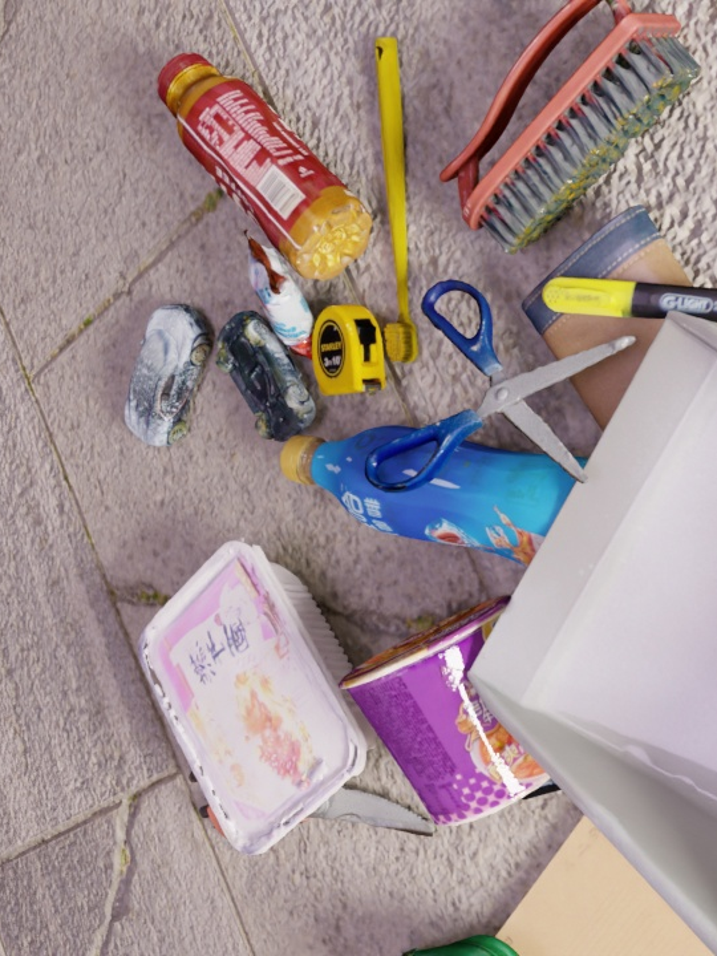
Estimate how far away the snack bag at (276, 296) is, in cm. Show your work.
Edge pixels: (251, 237), (309, 357)
Actual size across the line of sight ≈ 8.2 cm
Apparent size = sqrt((309 - 251)^2 + (357 - 237)^2) = 133 px
Focal length ≈ 1220 px
Depth = focal length * actual size / apparent size = 1220 * 8.2 / 133 = 75.2 cm
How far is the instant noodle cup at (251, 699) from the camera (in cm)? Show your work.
Edge pixels: (195, 571), (315, 811)
Actual size across the line of sight ≈ 17.6 cm
Apparent size = sqrt((315 - 195)^2 + (811 - 571)^2) = 268 px
Depth = focal length * actual size / apparent size = 1220 * 17.6 / 268 = 80.1 cm
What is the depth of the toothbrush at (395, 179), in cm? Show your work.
Edge pixels: (381, 38), (403, 361)
Actual size across the line of sight ≈ 19.2 cm
Apparent size = sqrt((403 - 381)^2 + (361 - 38)^2) = 324 px
Depth = focal length * actual size / apparent size = 1220 * 19.2 / 324 = 72.3 cm
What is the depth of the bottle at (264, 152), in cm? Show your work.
Edge pixels: (169, 60), (353, 262)
Actual size across the line of sight ≈ 17.0 cm
Apparent size = sqrt((353 - 169)^2 + (262 - 60)^2) = 273 px
Depth = focal length * actual size / apparent size = 1220 * 17.0 / 273 = 76.0 cm
